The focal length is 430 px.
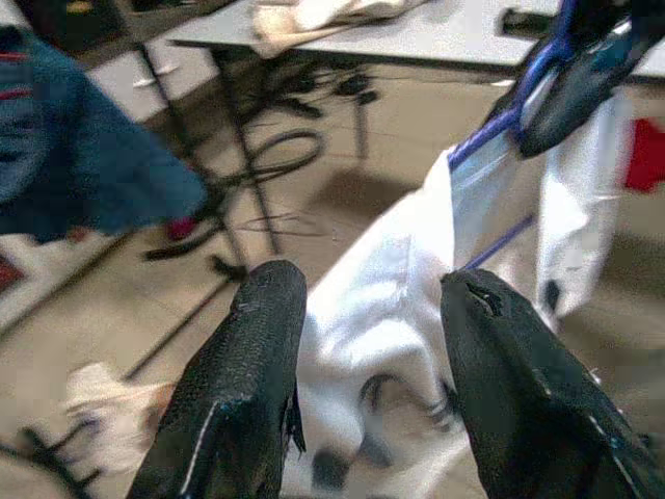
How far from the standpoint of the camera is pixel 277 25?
787 millimetres

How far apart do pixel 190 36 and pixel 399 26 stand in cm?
43.1

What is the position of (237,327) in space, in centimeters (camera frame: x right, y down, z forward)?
(-1.7, 1.3, 6.9)

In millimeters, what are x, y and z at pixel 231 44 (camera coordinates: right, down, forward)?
(-211, -399, 809)

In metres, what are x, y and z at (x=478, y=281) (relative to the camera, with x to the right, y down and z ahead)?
(0.029, 0.006, 0.086)

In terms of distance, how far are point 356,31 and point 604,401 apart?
833mm

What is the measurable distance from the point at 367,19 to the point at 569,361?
0.843 meters

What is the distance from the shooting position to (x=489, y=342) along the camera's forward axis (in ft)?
0.241

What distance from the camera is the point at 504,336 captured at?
0.229ft

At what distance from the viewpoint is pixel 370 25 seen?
782 mm

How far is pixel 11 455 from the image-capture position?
2.793ft

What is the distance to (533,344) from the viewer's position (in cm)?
6.6

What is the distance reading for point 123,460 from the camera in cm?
90.9

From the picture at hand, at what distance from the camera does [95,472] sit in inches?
35.71

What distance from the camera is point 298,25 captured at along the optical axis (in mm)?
762
